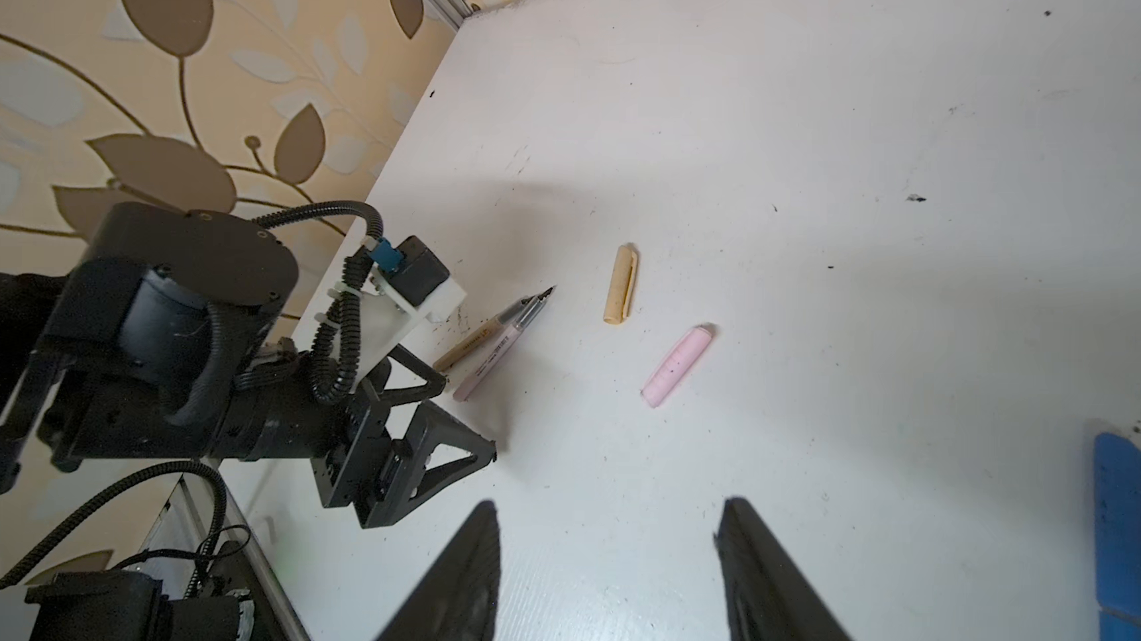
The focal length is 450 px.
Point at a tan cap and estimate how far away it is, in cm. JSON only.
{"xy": [622, 293], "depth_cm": 33.0}
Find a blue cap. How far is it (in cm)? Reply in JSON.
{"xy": [1126, 518], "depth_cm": 16.6}
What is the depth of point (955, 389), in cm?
21.3
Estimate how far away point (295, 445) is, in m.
0.253
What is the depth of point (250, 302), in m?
0.196
